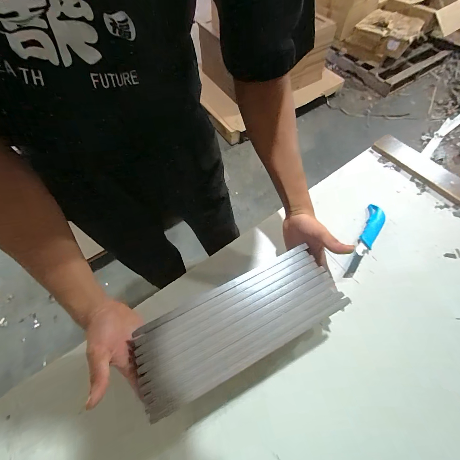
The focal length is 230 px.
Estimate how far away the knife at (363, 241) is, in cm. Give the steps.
Opposite edges: (375, 205), (350, 278)
Physical size across the line of sight ≈ 17.8 cm
Size in the image = √((375 − 350)² + (278 − 205)²) = 77 px
Distance = focal length × physical size ÷ size in the image = 230 × 17.8 ÷ 77 = 53.2 cm
